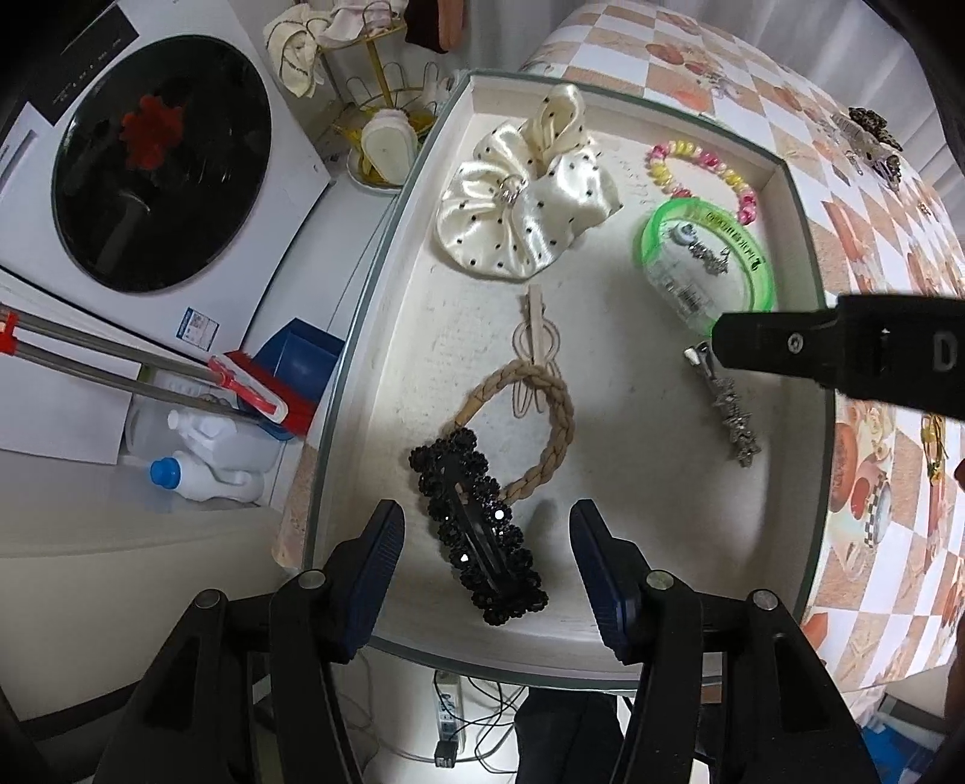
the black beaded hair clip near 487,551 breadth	2.8 centimeters
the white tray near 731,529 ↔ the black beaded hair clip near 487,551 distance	11.4 centimeters
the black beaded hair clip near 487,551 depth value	13.4 centimeters
